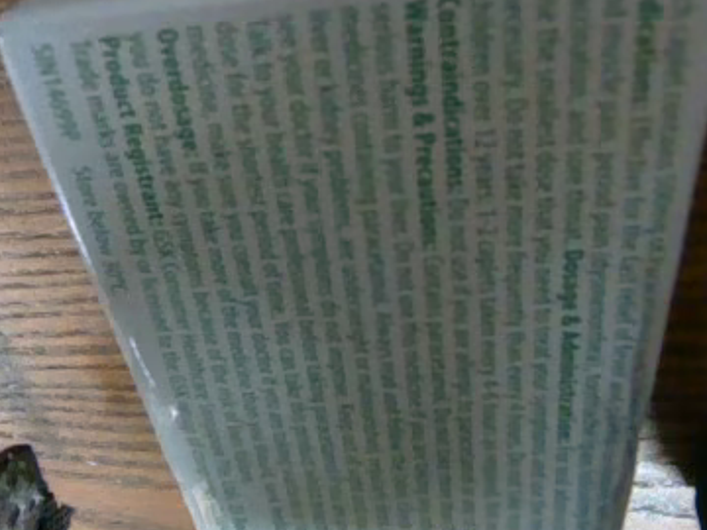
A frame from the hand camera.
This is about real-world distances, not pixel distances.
<question>distance point (706, 411) and point (346, 399)</question>
<answer>about 0.062 m</answer>
<question>Along the viewing direction, how far away is point (277, 144)?</question>
<answer>about 0.050 m</answer>
<question>depth of point (468, 391)</question>
<answer>about 0.063 m</answer>
<question>Which has the larger distance to the camera, point (346, 399) or point (706, 411)?</question>
<answer>point (706, 411)</answer>
<question>the depth at point (83, 495)?</question>
<answer>about 0.116 m</answer>
<question>i need the depth for point (87, 395)</question>
<answer>about 0.102 m</answer>
<question>Guess how far point (14, 273) is from the lens.</question>
<answer>about 0.090 m</answer>
